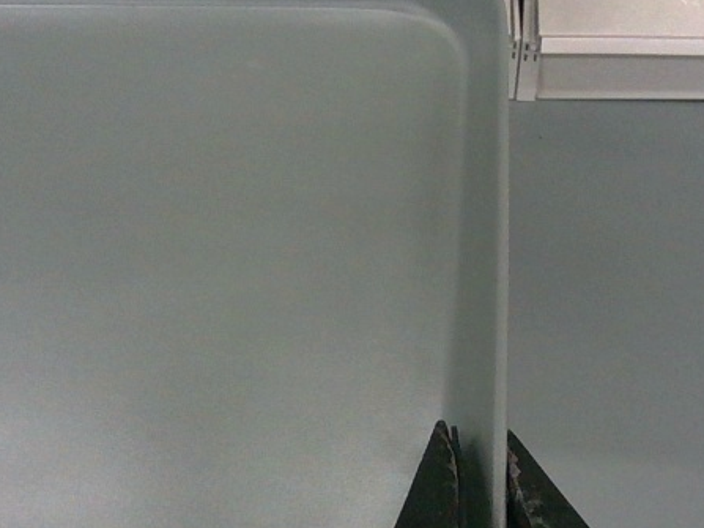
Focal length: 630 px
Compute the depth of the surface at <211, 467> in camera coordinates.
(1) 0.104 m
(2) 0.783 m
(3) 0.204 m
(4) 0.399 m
1
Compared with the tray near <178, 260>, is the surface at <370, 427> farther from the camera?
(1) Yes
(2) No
2
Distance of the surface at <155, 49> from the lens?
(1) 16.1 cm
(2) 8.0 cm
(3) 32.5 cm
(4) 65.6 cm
1
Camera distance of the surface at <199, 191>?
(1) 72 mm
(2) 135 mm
2
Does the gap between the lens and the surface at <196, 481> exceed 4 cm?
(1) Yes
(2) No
1
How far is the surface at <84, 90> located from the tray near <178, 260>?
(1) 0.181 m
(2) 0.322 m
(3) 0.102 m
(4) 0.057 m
4
